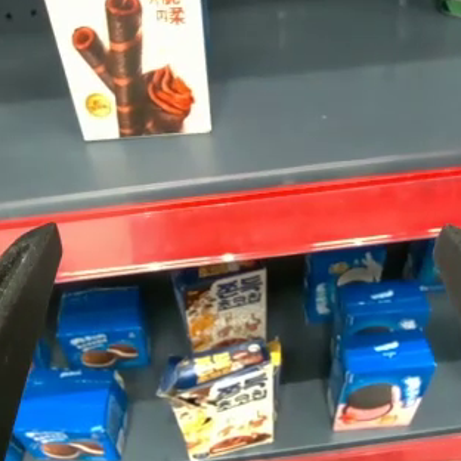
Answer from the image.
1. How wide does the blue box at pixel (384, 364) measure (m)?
0.10
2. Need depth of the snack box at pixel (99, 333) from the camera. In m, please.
0.57
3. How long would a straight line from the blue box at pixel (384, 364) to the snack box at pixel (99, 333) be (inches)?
12
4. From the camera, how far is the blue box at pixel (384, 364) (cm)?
48
